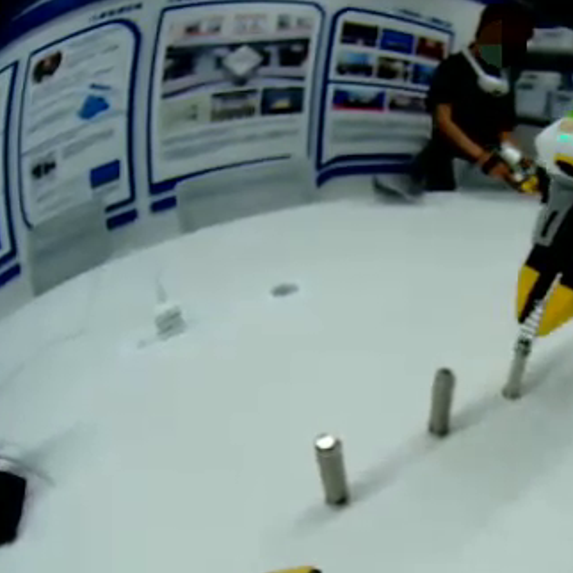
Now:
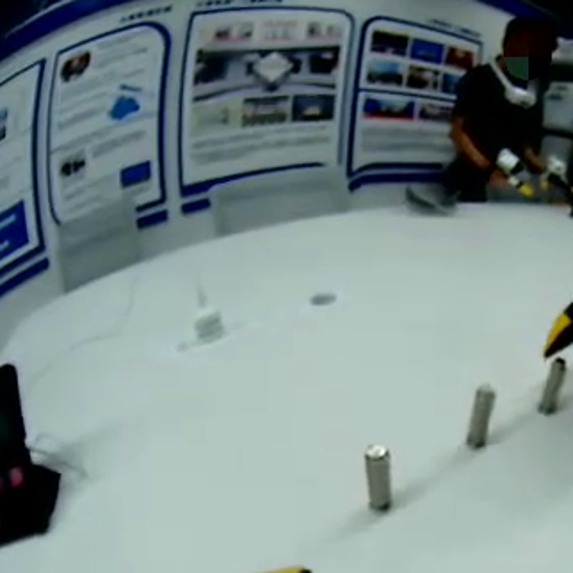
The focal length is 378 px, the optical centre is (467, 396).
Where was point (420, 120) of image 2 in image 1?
[390, 110]
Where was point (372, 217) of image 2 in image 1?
[337, 208]
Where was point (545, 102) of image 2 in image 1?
[516, 90]
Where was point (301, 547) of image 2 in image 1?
[264, 546]
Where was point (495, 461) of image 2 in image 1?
[458, 449]
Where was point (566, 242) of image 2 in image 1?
hidden
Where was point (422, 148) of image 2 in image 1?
[391, 139]
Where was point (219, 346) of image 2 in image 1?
[179, 341]
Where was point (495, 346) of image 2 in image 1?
[459, 331]
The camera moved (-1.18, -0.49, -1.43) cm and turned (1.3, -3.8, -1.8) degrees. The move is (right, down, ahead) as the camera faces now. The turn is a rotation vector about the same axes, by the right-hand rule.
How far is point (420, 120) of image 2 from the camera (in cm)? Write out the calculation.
In image 1: (390, 110)
Lens distortion: too large to triangulate
Depth ~ 195.8 cm
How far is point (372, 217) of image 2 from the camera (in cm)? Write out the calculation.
In image 1: (337, 208)
Lens distortion: too large to triangulate
Depth ~ 95.0 cm
